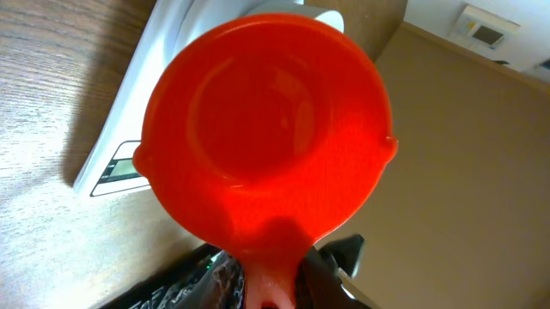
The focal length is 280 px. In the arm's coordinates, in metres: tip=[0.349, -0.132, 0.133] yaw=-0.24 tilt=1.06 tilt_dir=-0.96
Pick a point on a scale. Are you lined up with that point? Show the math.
Scale: at (182, 18)
Going straight down, the gripper lands at: (35, 63)
Error right in the image ≈ 0.072 m
Error up in the image ≈ -0.002 m
Image right, in the arm's axes = (cos(yaw), sin(yaw)) = (cos(-0.24), sin(-0.24)) = (0.971, -0.238)
Image up, in the arm's axes = (-sin(yaw), cos(yaw)) = (0.238, 0.971)
Move = error right · image right + error up · image up = 0.072 · (0.971, -0.238) + (-0.002) · (0.238, 0.971) = (0.069, -0.019) m
Goal = tip + move = (0.349, -0.132) + (0.069, -0.019) = (0.418, -0.151) m
Distance to move = √(0.069² + (-0.019)²) = 0.072 m
Lined up (within 0.02 m)? 0.072 ≥ 0.02, so no
